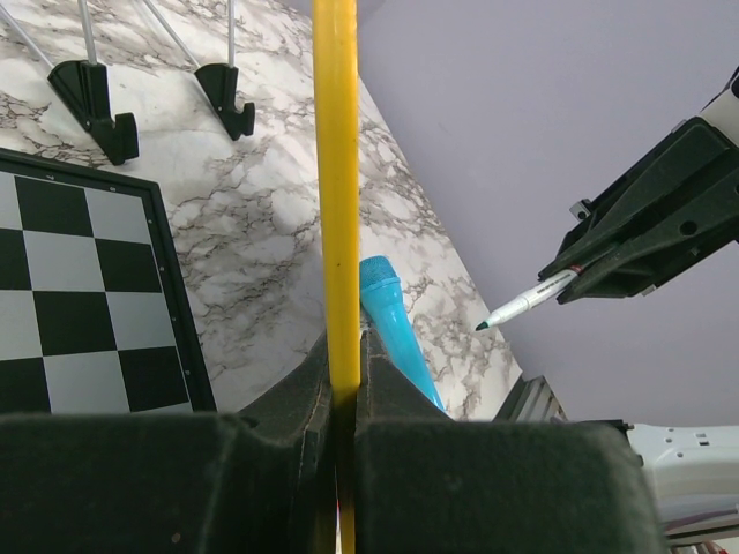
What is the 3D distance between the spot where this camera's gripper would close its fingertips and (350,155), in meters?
0.088

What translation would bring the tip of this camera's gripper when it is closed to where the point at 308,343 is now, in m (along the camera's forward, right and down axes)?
(0.250, -0.050, 0.035)

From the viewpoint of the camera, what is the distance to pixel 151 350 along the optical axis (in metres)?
0.263

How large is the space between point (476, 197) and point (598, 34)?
0.306 metres

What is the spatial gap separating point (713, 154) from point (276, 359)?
31.8 centimetres

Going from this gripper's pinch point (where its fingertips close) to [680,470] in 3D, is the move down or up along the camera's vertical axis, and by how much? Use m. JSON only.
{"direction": "down", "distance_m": 0.166}

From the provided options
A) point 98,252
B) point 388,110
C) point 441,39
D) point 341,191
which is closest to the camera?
point 341,191

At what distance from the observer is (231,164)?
43.0 centimetres

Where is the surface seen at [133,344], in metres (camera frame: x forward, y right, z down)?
(0.256, -0.136, 0.035)

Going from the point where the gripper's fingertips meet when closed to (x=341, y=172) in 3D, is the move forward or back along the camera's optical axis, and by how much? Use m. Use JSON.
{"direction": "back", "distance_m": 0.078}

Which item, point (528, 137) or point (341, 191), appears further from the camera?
point (528, 137)

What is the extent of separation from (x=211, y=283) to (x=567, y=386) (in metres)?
0.666

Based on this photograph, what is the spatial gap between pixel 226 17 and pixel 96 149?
1.080 ft

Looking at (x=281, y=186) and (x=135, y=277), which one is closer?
(x=135, y=277)

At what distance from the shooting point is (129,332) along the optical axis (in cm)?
25.8

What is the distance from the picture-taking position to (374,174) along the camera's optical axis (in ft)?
2.233

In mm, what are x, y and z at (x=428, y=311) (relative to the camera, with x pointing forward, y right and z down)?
(609, 76, 38)

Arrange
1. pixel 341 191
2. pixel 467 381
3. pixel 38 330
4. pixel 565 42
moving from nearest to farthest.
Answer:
pixel 341 191, pixel 38 330, pixel 467 381, pixel 565 42

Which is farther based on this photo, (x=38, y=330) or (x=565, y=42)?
(x=565, y=42)

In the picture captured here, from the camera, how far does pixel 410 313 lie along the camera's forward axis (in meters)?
0.570

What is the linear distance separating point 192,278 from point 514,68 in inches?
25.89

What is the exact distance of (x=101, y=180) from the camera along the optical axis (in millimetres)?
288

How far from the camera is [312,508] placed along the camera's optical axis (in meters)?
0.064

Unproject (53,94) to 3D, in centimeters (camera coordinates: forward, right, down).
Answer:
(31.3, -22.3, -13.2)

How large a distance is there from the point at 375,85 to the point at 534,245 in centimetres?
43.0

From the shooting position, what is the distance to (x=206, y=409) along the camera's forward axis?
27.4 centimetres

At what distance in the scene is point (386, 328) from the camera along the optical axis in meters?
0.466
